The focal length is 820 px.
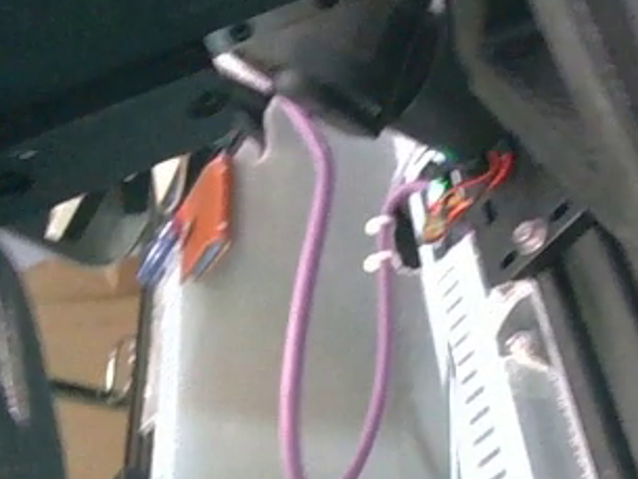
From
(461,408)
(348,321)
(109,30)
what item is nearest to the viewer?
(109,30)

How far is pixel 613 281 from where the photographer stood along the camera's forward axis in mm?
317

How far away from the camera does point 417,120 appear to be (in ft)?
1.27

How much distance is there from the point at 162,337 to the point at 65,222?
25.53 inches

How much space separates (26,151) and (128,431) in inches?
28.09

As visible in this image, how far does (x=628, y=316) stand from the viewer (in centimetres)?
30.4

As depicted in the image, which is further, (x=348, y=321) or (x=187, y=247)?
(x=187, y=247)

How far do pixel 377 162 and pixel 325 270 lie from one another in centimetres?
8.1

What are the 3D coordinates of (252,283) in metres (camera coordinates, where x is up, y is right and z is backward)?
(-0.035, -0.051, -0.664)

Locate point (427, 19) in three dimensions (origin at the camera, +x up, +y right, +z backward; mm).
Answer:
(97, 49, -364)

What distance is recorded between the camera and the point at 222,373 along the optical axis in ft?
2.15

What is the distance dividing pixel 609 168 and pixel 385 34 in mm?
240

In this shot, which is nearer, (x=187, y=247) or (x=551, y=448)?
(x=551, y=448)

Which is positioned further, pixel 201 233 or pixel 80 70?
pixel 201 233

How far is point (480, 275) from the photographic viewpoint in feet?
1.29

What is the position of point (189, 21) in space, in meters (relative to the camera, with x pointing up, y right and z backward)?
(0.039, -0.023, -0.154)

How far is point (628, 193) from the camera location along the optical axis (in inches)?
4.51

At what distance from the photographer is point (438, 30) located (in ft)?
1.21

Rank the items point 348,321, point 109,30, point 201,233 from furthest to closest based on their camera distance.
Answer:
point 201,233 > point 348,321 > point 109,30

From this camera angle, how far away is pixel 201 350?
2.356 feet

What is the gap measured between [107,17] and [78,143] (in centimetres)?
2.5

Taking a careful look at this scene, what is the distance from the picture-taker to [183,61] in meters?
0.16

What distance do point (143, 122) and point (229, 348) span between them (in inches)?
20.31
